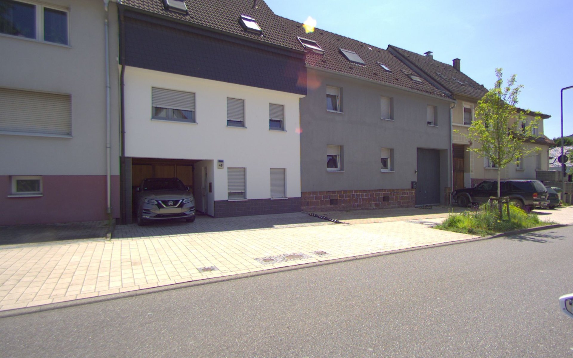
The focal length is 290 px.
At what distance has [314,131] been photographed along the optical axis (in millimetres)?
13992

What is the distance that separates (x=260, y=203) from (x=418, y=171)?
1161 cm

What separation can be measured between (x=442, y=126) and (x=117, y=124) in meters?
18.6

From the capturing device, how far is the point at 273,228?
356 inches

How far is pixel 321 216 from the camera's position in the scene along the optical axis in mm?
11709

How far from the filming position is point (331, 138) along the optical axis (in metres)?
14.5

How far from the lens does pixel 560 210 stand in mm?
15963

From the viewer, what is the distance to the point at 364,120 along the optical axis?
15.7 metres

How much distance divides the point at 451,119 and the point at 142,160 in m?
19.4

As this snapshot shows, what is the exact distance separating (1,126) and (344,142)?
12927 mm

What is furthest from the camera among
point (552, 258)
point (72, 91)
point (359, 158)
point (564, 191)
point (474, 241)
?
point (564, 191)

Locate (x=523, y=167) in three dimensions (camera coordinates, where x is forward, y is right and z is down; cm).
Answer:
(2581, 2063, -114)

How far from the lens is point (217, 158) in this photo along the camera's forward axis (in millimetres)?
11592

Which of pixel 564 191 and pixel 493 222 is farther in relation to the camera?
pixel 564 191

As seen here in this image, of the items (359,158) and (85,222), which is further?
(359,158)

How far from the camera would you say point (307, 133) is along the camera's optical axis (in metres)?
13.8

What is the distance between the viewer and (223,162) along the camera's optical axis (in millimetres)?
11762

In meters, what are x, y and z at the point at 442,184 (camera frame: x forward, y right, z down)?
(19.79, 10.38, 0.19)

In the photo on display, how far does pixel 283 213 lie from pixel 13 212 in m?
8.78

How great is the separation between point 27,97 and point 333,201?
12.4 meters

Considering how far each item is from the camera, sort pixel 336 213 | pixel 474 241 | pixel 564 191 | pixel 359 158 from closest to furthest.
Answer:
pixel 474 241 < pixel 336 213 < pixel 359 158 < pixel 564 191

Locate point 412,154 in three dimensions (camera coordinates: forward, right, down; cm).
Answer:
(1771, 747, -158)
